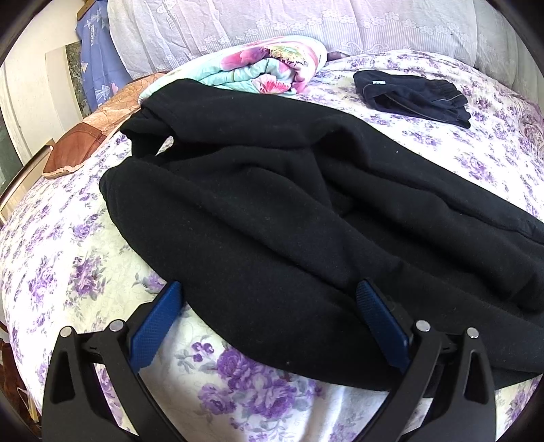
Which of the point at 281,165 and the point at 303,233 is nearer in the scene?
the point at 303,233

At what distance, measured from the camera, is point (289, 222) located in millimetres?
105

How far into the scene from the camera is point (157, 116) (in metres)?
0.14

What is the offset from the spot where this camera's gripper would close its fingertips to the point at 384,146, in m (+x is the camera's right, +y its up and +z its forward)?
(0.091, 0.095, 0.007)

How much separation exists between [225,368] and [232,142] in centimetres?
13.4

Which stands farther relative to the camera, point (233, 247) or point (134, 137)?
point (134, 137)

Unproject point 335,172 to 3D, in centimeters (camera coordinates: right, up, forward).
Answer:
(4.4, 3.4, 13.2)

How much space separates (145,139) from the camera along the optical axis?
7.07 inches

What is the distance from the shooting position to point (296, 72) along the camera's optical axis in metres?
0.30

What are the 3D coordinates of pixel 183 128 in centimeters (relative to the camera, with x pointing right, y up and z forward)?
(-6.3, 7.1, 13.4)

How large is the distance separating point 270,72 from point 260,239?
352 millimetres

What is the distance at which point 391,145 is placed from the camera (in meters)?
0.14

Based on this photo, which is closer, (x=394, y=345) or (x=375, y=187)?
(x=394, y=345)

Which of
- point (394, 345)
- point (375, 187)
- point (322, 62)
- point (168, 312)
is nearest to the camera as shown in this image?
point (394, 345)

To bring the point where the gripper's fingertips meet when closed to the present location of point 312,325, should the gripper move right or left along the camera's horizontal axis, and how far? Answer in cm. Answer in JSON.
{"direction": "right", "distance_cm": 1.9}

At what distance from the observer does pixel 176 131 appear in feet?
0.45

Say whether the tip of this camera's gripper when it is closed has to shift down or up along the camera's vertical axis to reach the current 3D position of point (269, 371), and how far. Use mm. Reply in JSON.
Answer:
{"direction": "down", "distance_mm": 29}

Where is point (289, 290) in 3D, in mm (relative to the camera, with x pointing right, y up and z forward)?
(9, -30, 90)

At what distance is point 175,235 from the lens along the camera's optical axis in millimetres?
107

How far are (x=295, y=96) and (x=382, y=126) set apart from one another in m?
0.16

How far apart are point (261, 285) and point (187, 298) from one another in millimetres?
39

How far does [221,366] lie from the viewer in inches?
2.94

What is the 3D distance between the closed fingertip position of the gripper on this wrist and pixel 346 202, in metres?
0.07

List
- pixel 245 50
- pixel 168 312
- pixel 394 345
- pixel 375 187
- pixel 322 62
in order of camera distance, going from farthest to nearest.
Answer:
1. pixel 322 62
2. pixel 245 50
3. pixel 375 187
4. pixel 168 312
5. pixel 394 345

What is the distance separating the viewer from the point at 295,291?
9.0 centimetres

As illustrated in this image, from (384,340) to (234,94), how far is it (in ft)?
0.66

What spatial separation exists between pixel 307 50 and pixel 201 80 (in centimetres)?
24.4
